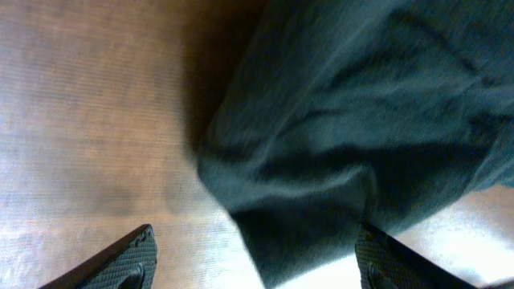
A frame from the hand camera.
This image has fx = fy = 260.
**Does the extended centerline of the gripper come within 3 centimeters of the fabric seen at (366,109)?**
No.

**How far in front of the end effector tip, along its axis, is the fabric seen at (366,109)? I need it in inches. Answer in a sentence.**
The forward distance from the fingertips along the gripper's pointing direction to the fabric seen at (366,109) is 1.1 inches.

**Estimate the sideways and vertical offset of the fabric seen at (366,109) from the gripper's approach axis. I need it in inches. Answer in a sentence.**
The gripper should go 1.7 inches to the right and 1.6 inches up.

